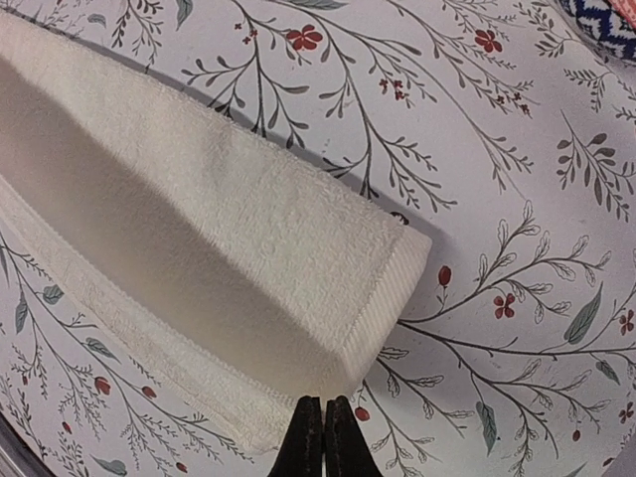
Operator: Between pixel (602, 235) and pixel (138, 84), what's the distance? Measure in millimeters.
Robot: 245 millimeters
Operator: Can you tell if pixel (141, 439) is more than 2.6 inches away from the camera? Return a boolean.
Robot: true
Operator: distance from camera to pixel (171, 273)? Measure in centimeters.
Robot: 14 centimeters
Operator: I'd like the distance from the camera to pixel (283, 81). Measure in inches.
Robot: 6 inches
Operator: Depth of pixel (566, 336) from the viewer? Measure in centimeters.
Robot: 13 centimeters
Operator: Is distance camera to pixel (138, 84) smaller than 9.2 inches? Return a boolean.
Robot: true
